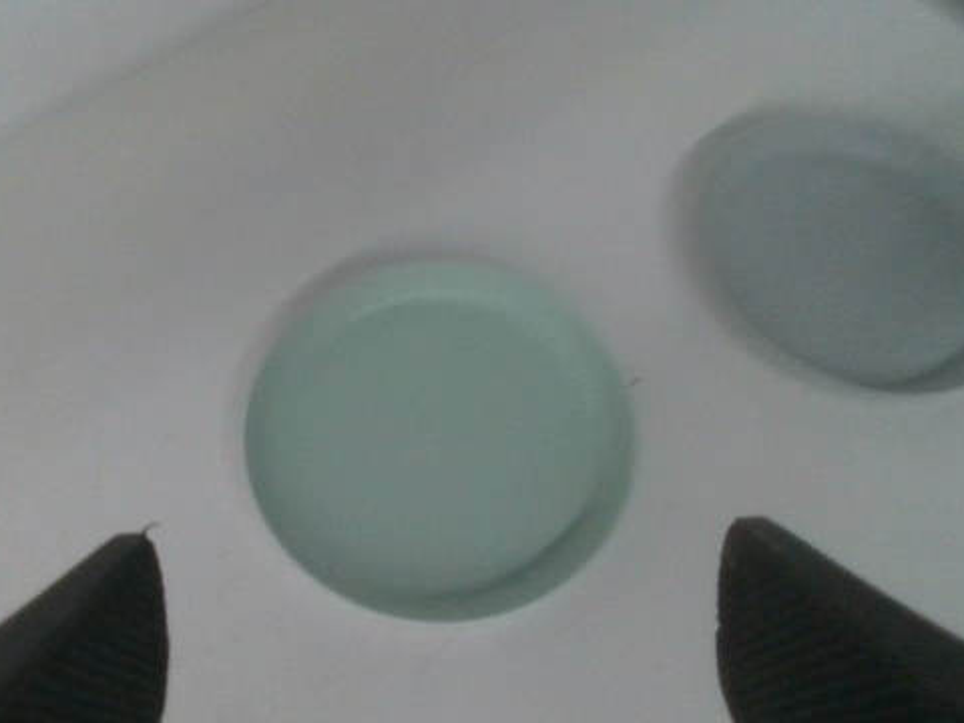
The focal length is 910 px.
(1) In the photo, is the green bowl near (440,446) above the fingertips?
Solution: Yes.
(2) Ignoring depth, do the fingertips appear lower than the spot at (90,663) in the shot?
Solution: No.
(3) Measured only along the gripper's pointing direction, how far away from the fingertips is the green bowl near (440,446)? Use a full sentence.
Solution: Looking down the gripper's axis, the fingertips are behind the green bowl near (440,446) by 11.8 inches.
